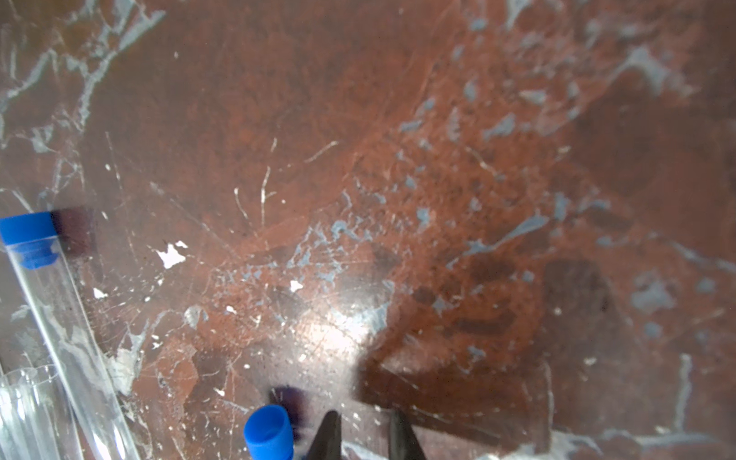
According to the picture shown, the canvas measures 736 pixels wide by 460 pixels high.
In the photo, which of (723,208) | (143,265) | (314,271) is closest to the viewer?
(723,208)

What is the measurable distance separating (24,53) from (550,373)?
7.87 inches

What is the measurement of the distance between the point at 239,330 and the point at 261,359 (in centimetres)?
1.3

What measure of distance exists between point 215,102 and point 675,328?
5.17 inches

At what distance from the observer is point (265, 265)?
10.1 centimetres

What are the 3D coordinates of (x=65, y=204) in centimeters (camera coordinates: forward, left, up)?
(12.4, 12.4, 0.9)

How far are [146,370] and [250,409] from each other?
0.055m

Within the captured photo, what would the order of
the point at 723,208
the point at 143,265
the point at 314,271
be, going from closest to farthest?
1. the point at 723,208
2. the point at 314,271
3. the point at 143,265

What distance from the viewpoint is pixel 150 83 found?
0.099 m

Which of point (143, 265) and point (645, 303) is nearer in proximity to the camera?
point (645, 303)

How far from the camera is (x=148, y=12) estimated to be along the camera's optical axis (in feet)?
0.307

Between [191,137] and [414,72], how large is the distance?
72 millimetres

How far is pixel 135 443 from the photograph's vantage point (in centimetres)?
14.9

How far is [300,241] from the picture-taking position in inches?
3.74

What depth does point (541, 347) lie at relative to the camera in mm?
81

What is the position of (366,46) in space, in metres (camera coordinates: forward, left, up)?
(0.078, 0.000, 0.042)

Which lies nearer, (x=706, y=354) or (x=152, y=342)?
(x=706, y=354)

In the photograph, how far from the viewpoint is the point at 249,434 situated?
0.102 meters

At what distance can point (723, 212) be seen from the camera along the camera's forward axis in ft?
0.212

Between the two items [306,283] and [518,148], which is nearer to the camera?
[518,148]

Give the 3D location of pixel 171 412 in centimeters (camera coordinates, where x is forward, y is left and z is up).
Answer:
(13.4, 9.0, -7.8)

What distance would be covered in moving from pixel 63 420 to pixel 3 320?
0.060m

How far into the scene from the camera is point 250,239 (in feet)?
0.330
